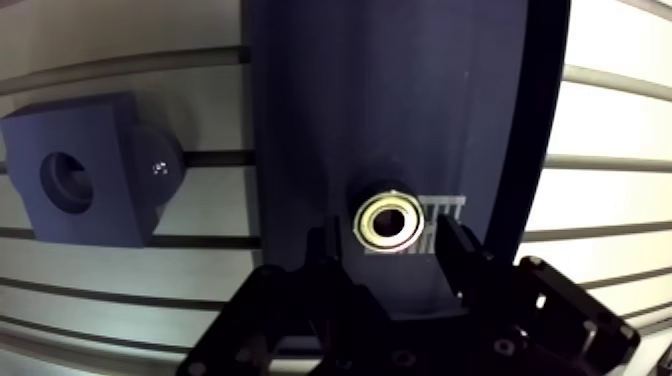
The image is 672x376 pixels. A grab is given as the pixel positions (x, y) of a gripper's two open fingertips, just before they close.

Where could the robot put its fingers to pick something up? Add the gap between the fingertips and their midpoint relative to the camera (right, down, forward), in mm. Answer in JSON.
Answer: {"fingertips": [[331, 230], [440, 197]], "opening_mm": 57, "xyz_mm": [32, 11, 187]}

